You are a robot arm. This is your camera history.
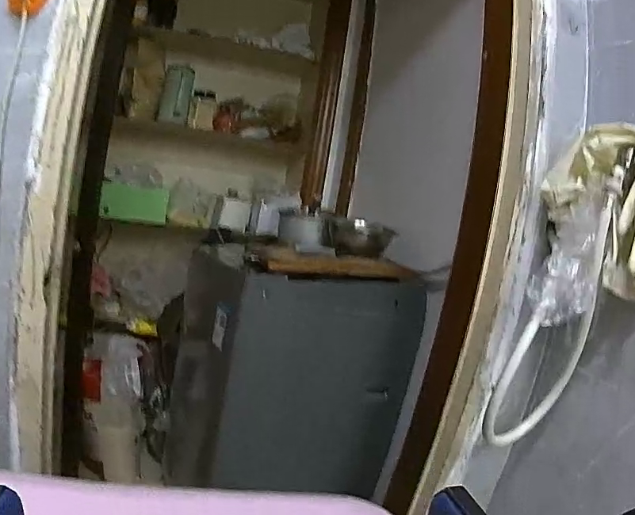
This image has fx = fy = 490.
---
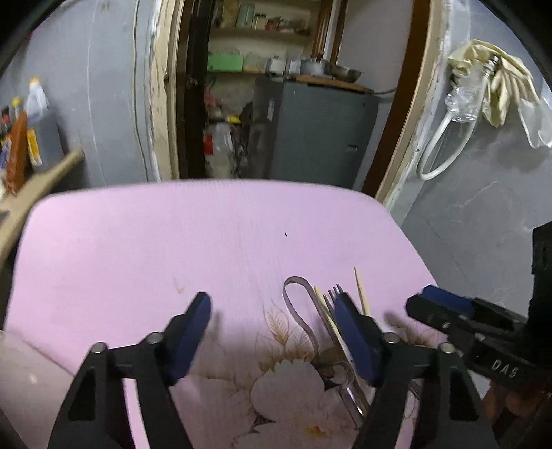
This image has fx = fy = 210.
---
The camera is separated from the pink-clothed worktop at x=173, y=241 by 181 mm.
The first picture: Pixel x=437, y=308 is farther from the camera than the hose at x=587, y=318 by 532 mm.
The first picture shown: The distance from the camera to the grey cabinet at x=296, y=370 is 1080 mm.
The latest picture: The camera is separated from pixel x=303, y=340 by 145 mm.
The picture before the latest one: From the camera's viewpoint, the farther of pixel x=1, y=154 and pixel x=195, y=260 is pixel x=195, y=260.
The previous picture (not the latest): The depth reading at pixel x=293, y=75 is 2017 mm.
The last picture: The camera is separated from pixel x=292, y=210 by 229 mm.
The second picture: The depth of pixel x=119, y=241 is 163 mm.
